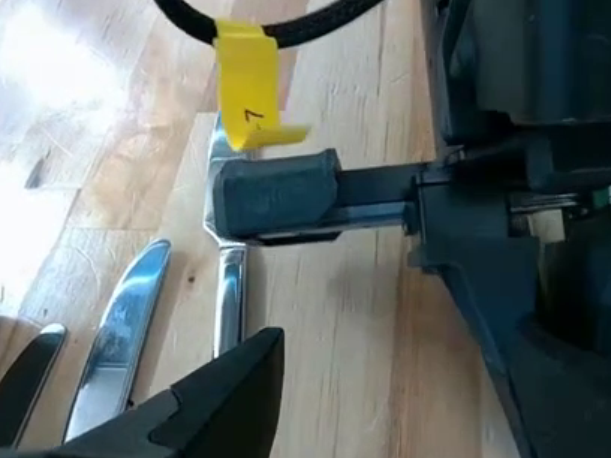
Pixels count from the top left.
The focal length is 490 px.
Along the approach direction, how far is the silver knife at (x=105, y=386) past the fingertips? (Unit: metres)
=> Roughly 0.048m ahead of the tips.
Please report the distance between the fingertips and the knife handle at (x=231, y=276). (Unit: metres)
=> The fingertips are 0.099m from the knife handle at (x=231, y=276).
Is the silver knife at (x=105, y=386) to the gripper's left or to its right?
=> left
